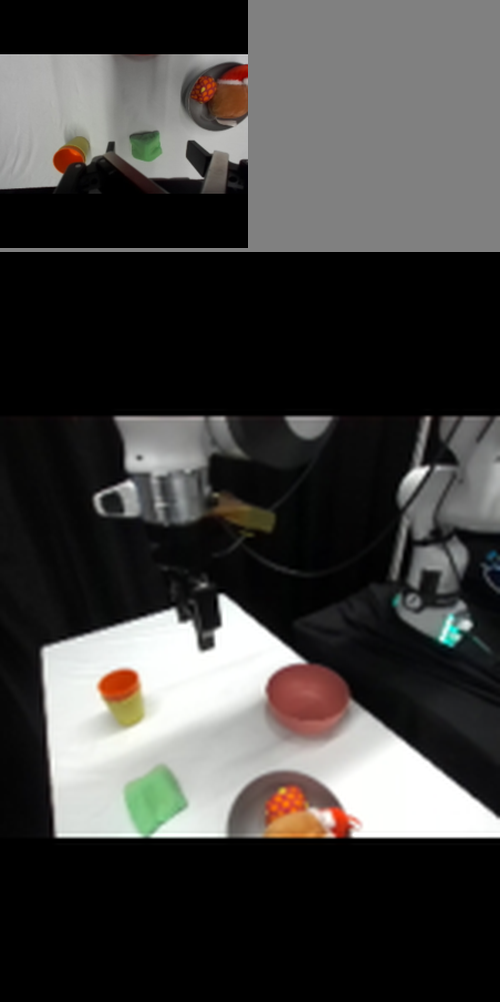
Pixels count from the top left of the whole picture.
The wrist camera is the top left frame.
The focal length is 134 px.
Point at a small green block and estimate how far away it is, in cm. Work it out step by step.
Location: (145, 145)
Edges: (143, 132), (148, 160)
Size in the image = √((148 - 143)² + (160 - 132)²) = 28 px
Actual size ≈ 8.9 cm
Distance from the camera = focal length · actual size / size in the image = 134 · 8.9 / 28 = 42.6 cm
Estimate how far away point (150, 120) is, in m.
0.420
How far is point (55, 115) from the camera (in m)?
0.408
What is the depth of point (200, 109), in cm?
40.3
